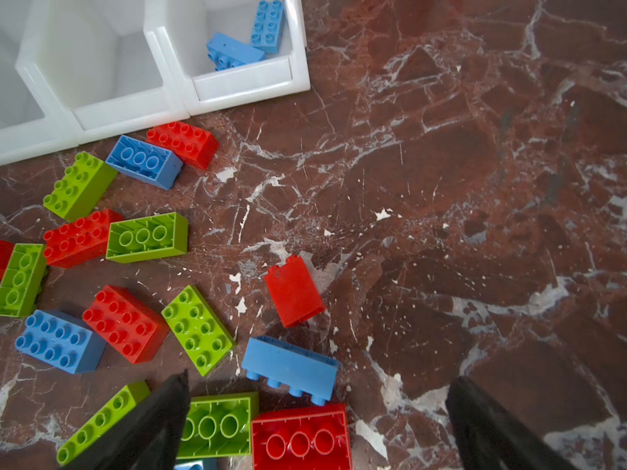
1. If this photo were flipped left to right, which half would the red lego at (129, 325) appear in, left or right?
right
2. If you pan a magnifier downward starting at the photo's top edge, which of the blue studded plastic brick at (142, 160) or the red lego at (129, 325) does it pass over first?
the blue studded plastic brick
